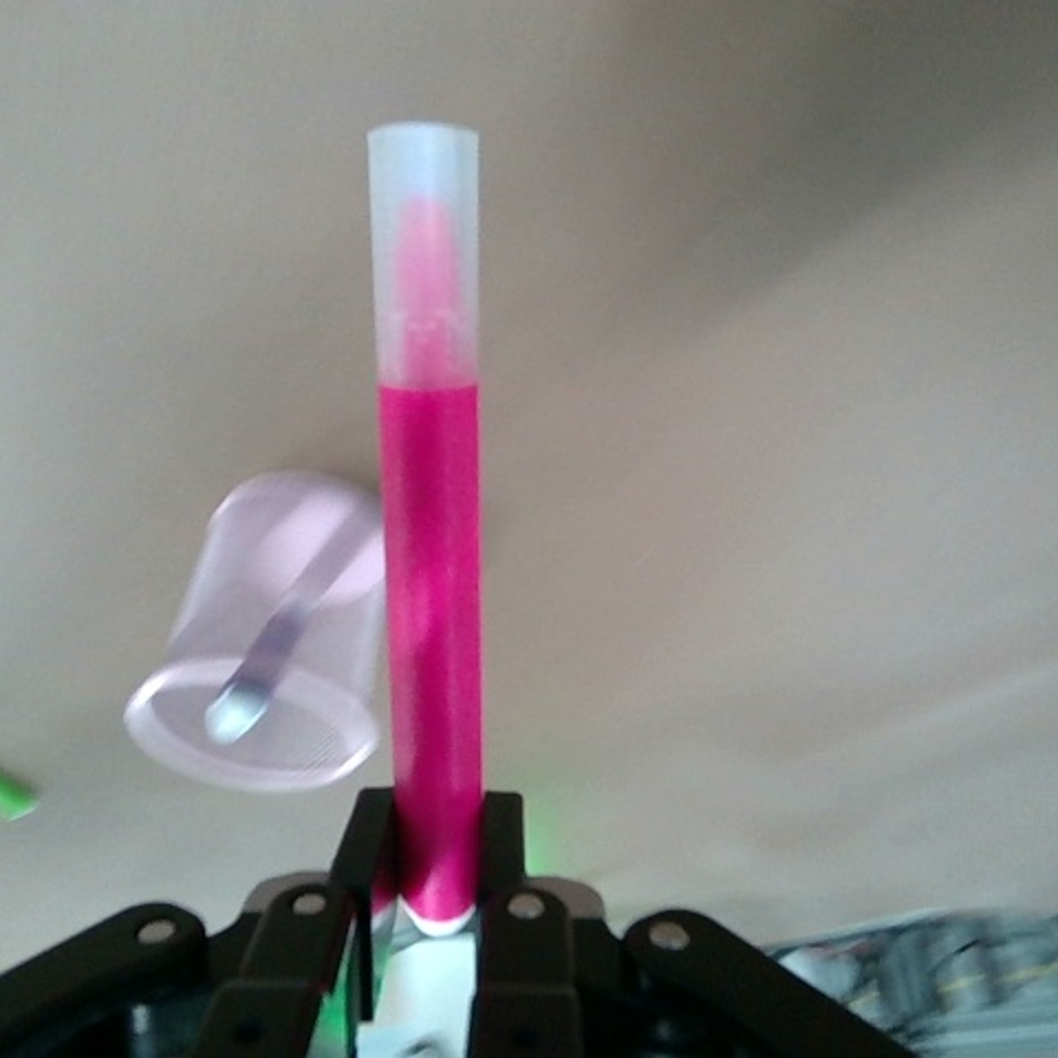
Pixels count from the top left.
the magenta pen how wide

Looks like 0.6 inches.

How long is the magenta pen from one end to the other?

Around 5.2 inches long.

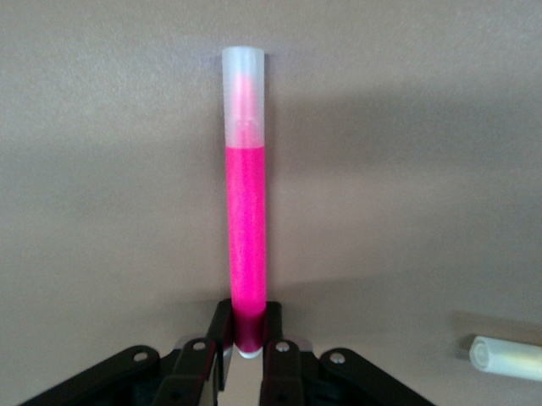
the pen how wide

Looks like 0.6 inches.

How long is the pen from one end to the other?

Around 4.9 inches long.

